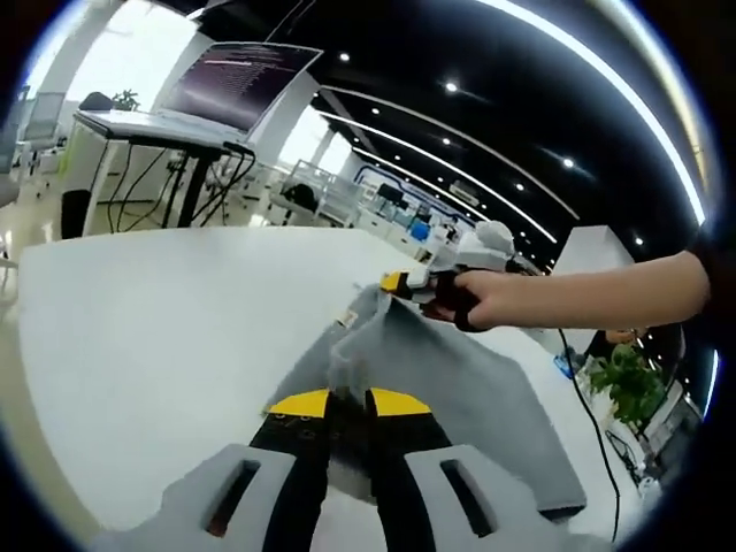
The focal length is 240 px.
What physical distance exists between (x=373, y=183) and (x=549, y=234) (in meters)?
4.46

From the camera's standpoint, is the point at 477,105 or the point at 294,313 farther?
the point at 477,105

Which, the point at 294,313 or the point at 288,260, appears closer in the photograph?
the point at 294,313

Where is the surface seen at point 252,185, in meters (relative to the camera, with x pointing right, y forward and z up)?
(-1.573, 3.153, 1.377)

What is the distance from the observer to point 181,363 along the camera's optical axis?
0.373 ft

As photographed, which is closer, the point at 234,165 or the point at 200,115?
the point at 200,115

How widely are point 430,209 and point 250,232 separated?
5.98m

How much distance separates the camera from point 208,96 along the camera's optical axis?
317mm

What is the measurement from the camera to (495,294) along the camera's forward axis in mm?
226

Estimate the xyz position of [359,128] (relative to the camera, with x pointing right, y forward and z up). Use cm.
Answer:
(-0.3, 503.6, 361.7)

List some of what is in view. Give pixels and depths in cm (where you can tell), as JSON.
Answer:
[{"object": "white table", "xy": [151, 322]}, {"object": "open laptop", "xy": [173, 102]}, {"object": "grey towel", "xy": [461, 392], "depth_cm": 23.5}, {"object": "potted plant", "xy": [621, 357]}]

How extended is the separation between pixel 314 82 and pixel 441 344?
16.139 ft

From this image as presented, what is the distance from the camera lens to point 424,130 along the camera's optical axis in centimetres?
409.3

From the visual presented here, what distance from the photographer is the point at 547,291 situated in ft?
0.60

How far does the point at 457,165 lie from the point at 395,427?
5687mm

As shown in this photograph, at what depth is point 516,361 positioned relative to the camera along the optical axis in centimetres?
47.6

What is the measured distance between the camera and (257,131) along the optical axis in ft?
10.53

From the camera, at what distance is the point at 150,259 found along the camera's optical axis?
169 millimetres
